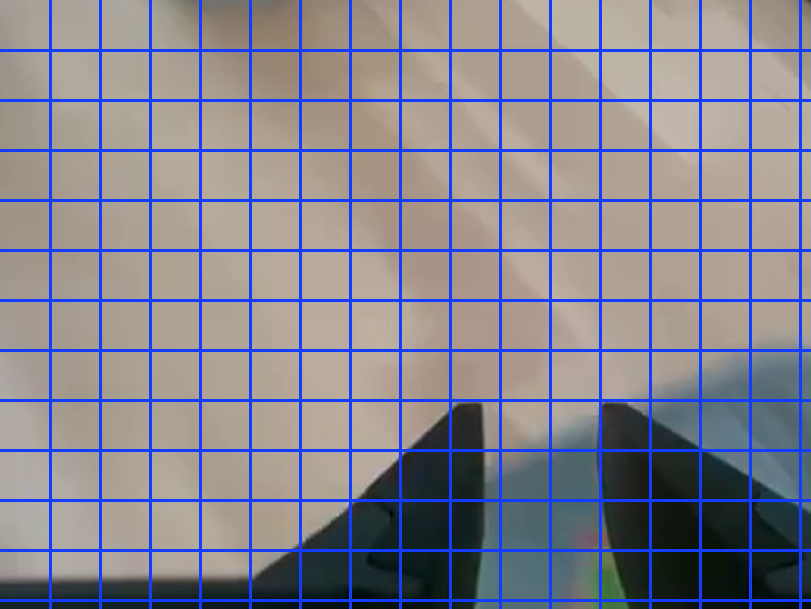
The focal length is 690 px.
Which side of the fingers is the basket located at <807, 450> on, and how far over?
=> right: 118 millimeters
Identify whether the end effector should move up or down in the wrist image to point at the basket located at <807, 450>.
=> down
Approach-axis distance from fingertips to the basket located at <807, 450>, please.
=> ~147 millimeters
